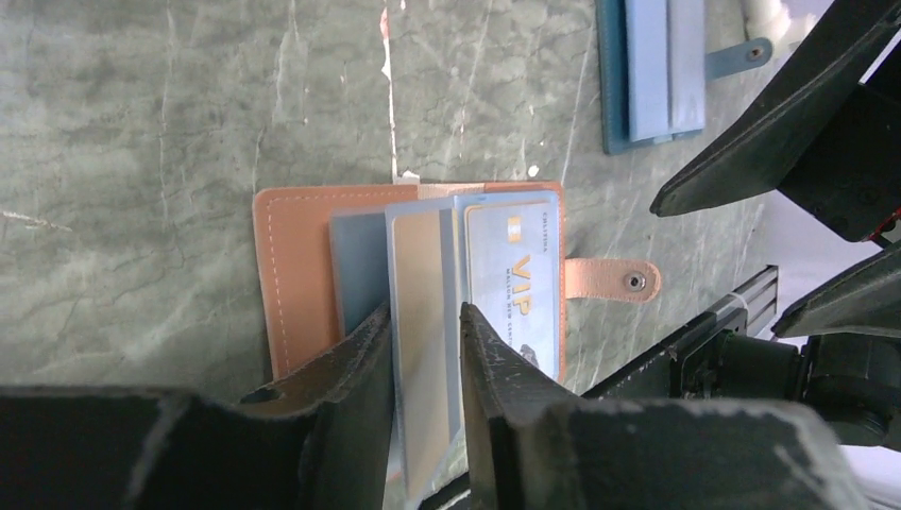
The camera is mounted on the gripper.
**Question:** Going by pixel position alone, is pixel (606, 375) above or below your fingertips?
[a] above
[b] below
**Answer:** [b] below

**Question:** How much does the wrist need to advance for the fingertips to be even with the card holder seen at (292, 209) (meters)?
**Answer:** 0.014 meters.

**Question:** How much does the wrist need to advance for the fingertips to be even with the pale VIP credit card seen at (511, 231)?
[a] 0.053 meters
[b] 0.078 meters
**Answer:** [a] 0.053 meters

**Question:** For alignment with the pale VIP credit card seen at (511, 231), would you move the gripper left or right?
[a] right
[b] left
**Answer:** [a] right

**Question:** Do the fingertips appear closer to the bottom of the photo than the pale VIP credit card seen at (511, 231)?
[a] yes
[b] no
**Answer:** [a] yes

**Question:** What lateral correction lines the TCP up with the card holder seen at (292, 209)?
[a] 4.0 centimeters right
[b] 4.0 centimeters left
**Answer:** [b] 4.0 centimeters left

